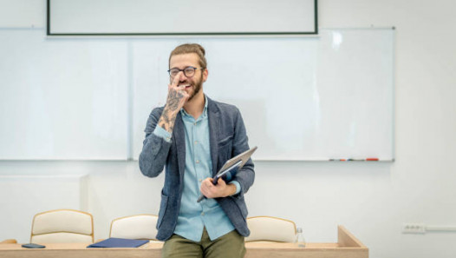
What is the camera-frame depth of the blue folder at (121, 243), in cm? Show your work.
Edge pixels: (94, 243), (148, 242)
Physical span across the line of sight ≈ 28.7 cm
Span in pixels = √((148 − 94)² + (243 − 242)²) = 54 px
Focal length ≈ 400 px
Depth = focal length × physical span ÷ span in pixels = 400 × 28.7 ÷ 54 = 212.6 cm
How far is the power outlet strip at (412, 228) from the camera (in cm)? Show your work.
Edge pixels: (402, 229), (425, 229)
Physical span across the line of sight ≈ 20.9 cm
Span in pixels = 425 − 402 = 23 px
Depth = focal length × physical span ÷ span in pixels = 400 × 20.9 ÷ 23 = 363.5 cm
